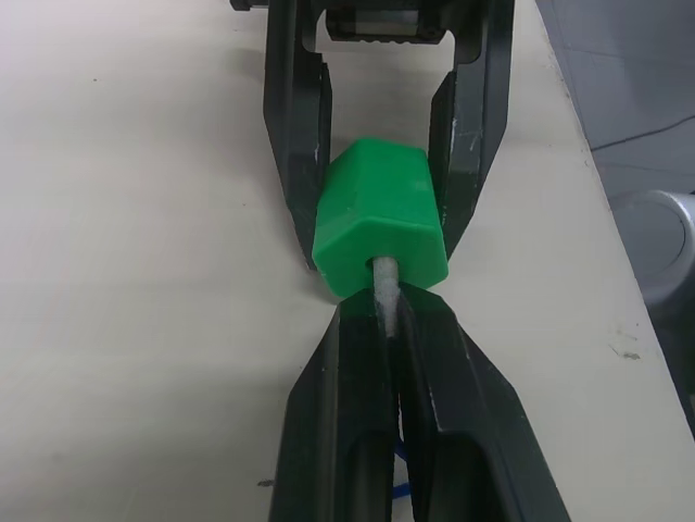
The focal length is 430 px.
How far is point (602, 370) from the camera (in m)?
0.109
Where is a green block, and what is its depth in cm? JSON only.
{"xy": [377, 206], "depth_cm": 9.0}
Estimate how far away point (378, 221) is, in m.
0.088
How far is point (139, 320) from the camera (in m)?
0.104
